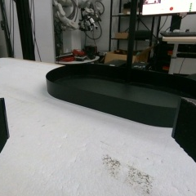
Range to the surface at [51, 98]? [cm] Answer: 32.3
Range to the surface at [149, 11]? [cm] Answer: 157.3
Range to the surface at [21, 123]? [cm] Answer: 24.2
Range to the surface at [100, 184]? [cm] Answer: 15.9
